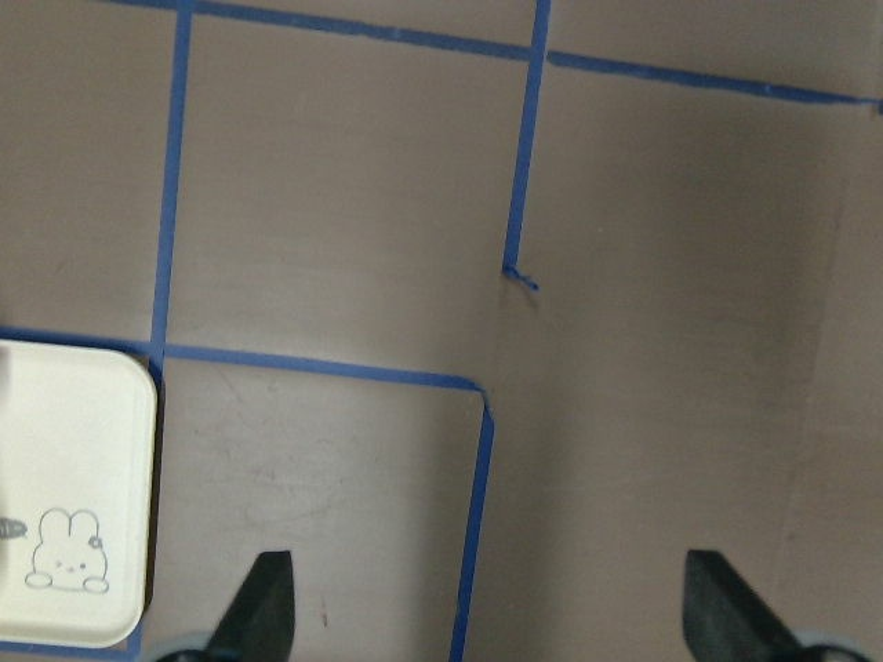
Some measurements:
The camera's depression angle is 84°.
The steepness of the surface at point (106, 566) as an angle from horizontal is 1°.
